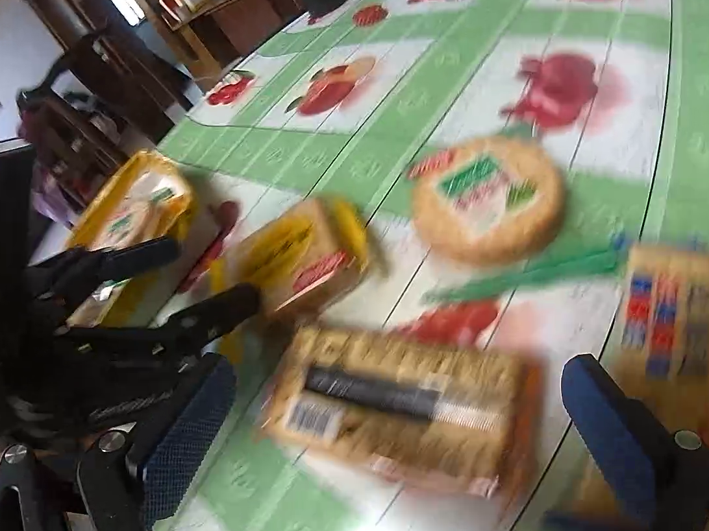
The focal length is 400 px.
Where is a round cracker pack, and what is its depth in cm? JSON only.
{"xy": [488, 200], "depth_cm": 17.9}
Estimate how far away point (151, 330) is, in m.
0.140
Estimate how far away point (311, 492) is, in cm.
14.9
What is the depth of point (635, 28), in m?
0.238
